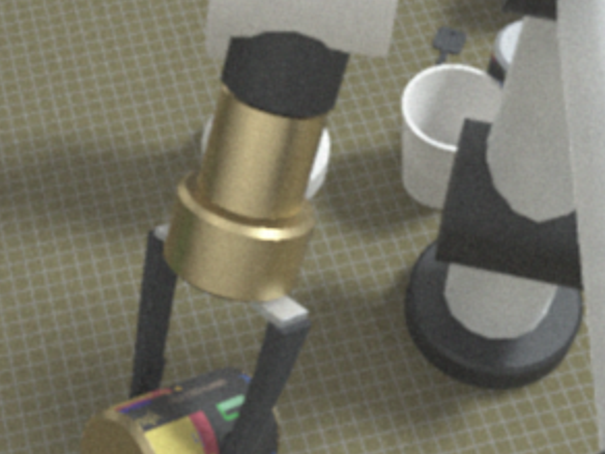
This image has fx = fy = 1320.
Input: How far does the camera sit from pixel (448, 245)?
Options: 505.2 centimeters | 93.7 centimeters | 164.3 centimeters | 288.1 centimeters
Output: 93.7 centimeters
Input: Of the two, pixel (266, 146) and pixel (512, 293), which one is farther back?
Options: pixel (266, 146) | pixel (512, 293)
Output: pixel (512, 293)
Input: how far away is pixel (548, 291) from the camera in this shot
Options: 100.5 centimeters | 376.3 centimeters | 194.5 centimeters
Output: 100.5 centimeters
